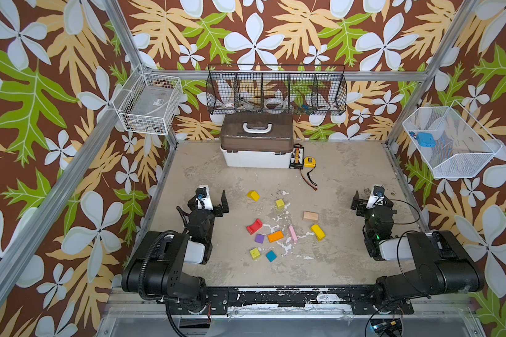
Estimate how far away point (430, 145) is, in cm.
85.9
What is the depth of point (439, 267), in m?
0.452
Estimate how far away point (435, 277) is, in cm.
44.1
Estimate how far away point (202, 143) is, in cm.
127.3
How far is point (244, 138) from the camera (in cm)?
94.8
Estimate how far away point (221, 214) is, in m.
0.831
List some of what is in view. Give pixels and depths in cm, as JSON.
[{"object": "pink rectangular wood block", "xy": [294, 237], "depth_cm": 87.6}, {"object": "red black power cable", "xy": [313, 183], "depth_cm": 105.6}, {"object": "teal cube wood block", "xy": [271, 256], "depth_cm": 85.5}, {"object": "black base rail", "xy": [356, 300], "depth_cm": 75.6}, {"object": "white storage box brown lid", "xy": [254, 140], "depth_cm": 96.0}, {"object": "aluminium frame post", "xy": [437, 66], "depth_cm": 90.5}]
